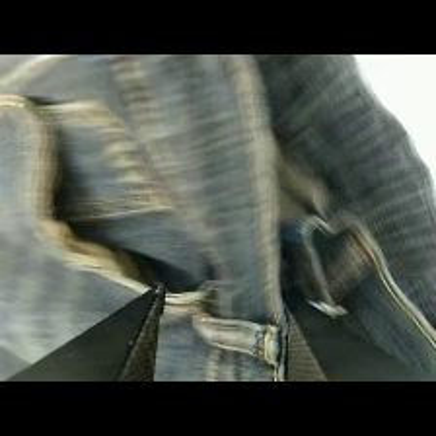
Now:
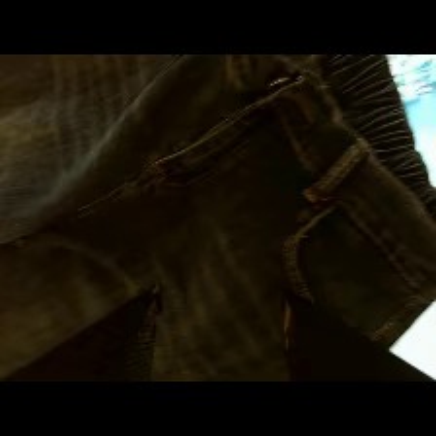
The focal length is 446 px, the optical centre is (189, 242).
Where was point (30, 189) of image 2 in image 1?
out of view
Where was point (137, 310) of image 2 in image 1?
on the gripper
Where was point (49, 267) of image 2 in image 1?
out of view
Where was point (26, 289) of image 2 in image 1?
out of view
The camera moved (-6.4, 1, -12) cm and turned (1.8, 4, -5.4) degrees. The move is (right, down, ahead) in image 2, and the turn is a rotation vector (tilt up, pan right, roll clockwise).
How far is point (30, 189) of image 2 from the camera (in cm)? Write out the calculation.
Same point in image 1: out of view, so can't triangulate
Estimated depth ≈ 44.3 cm
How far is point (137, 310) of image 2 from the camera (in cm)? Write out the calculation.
Same point in image 1: it moves with the camera, so can't triangulate
Estimated depth ≈ 14.0 cm
